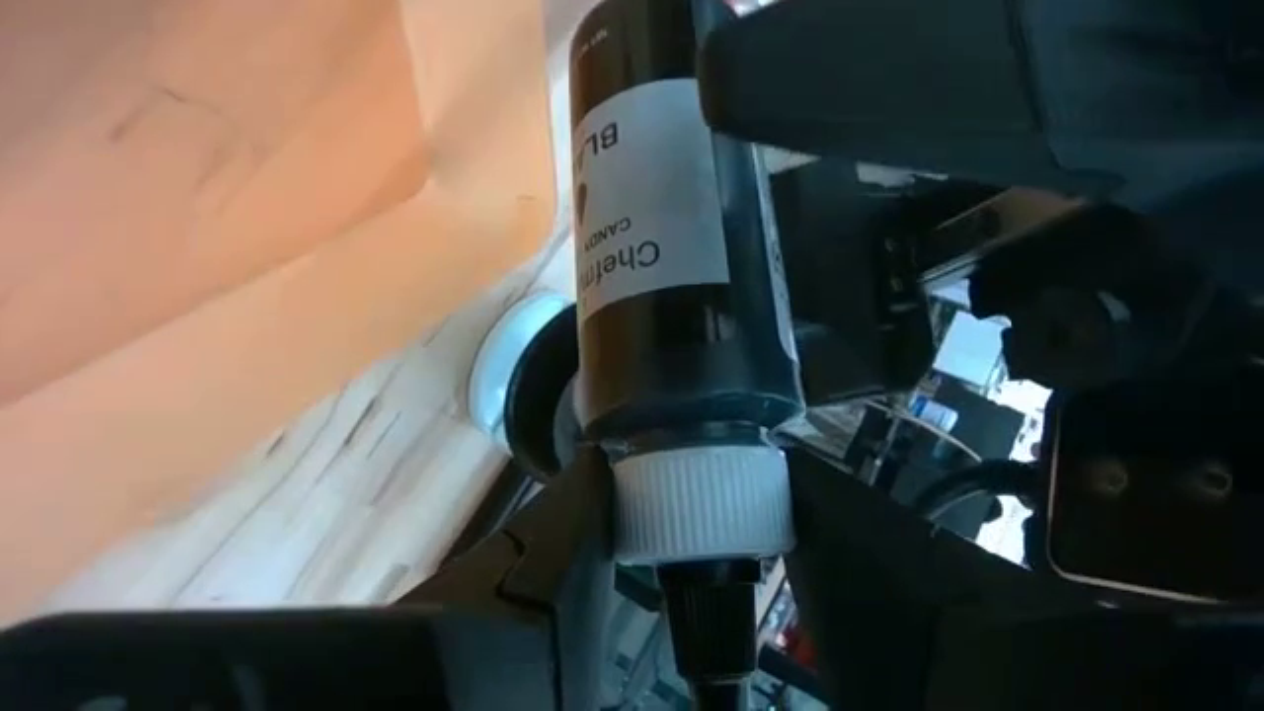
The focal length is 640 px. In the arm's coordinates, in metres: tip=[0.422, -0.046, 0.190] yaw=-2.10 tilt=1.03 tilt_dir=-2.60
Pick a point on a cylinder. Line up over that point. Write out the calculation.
Cylinder: pixel (686, 386)
Going straight down, the gripper lands at: (107, 149)
Gap right in the picture ≈ 0.001 m
Gap up in the picture ≈ 0.019 m (as if seen from straight overhead; perspective puts the point's pixel below the landing spot)
Picture right, in the arm's axes = (cos(yaw), sin(yaw)) = (cos(-2.10), sin(-2.10)) = (-0.505, -0.863)
Picture up, in the arm's axes = (-sin(yaw), cos(yaw)) = (0.863, -0.505)
Move = gap right × picture right + gap up × picture up = 0.001 × (-0.505, -0.863) + 0.019 × (0.863, -0.505) = (0.016, -0.010) m
Target = tip + move = (0.422, -0.046) + (0.016, -0.010) = (0.438, -0.056) m
Length of the move = √(0.016² + (-0.010)²) = 0.019 m
Lined up already (within 0.02 m)? 0.019 < 0.02, so yes
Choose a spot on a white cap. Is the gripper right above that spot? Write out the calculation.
White cap: pixel (700, 494)
Going straight down, the gripper lands at: (107, 149)
Gap right in the picture ≈ -0.011 m (as if seen from straight overhead; perspective puts the point's pixel right of the landing spot)
Gap up in the picture ≈ 0.010 m (as if seen from straight overhead; perspective puts the point's pixel below the landing spot)
Picture right, in the arm's axes = (cos(yaw), sin(yaw)) = (cos(-2.10), sin(-2.10)) = (-0.505, -0.863)
Picture up, in the arm's axes = (-sin(yaw), cos(yaw)) = (0.863, -0.505)
Move = gap right × picture right + gap up × picture up = -0.011 × (-0.505, -0.863) + 0.010 × (0.863, -0.505) = (0.014, 0.004) m
Target = tip + move = (0.422, -0.046) + (0.014, 0.004) = (0.436, -0.042) m
Length of the move = √(0.014² + 0.004²) = 0.015 m
Lined up (within 0.02 m)? 0.015 < 0.02, so yes
